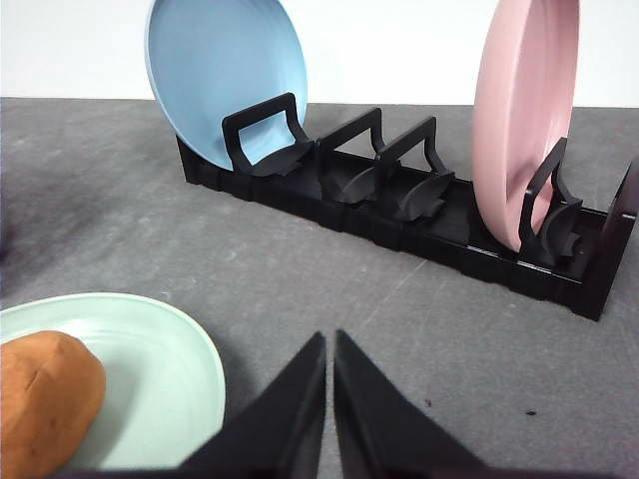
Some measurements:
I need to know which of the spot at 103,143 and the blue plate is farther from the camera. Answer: the spot at 103,143
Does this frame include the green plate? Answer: yes
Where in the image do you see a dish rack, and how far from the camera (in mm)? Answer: 419,215, 385mm
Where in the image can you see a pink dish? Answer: 523,111
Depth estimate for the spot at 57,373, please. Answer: roughly 209mm
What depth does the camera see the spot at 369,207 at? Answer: roughly 391mm
